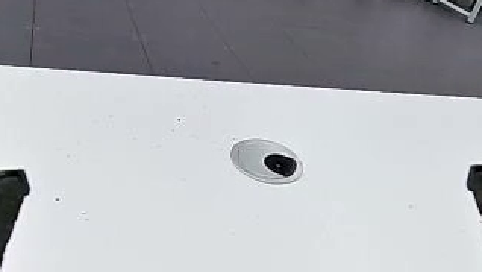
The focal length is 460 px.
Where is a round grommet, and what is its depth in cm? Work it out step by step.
Pixel: (264, 160)
Opposite edges: (230, 152), (302, 170)
Size in pixels = sqrt((302 - 230)^2 + (170 - 152)^2) = 74 px
Actual size: about 6.1 cm
Distance from the camera = focal length * actual size / size in pixels = 460 * 6.1 / 74 = 37.9 cm
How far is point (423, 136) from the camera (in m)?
0.494
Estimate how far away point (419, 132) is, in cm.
49.5
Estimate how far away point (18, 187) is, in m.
0.093
